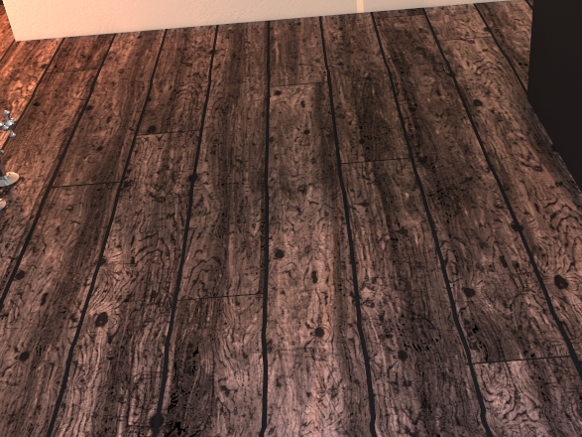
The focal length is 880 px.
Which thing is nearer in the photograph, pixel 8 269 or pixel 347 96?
pixel 8 269

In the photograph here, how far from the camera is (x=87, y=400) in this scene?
1.83 meters

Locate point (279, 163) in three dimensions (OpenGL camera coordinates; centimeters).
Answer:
(-3, 16, -259)

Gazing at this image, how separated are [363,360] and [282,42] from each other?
1.86 m

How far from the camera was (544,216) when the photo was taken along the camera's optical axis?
223 cm

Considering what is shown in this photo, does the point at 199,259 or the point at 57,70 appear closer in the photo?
the point at 199,259

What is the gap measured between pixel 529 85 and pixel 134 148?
1.26 m

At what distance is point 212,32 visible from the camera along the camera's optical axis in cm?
358

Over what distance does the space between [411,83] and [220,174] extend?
0.81 meters

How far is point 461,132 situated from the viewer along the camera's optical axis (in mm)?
2654

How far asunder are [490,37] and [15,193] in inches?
71.1

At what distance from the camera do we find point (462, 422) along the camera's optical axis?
168 cm

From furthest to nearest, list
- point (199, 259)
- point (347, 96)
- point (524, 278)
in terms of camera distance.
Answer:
1. point (347, 96)
2. point (199, 259)
3. point (524, 278)

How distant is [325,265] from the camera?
7.03 ft

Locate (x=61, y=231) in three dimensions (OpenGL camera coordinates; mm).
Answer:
(-614, -36, -2383)

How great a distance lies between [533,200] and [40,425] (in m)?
1.34

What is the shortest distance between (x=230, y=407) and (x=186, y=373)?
14 cm

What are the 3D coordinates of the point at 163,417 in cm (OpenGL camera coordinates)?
(-25, -40, -177)

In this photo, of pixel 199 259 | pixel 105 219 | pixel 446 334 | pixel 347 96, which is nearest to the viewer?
pixel 446 334

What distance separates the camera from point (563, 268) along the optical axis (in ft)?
6.71

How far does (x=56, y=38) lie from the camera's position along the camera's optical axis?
145 inches

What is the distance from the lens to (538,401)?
1708 millimetres
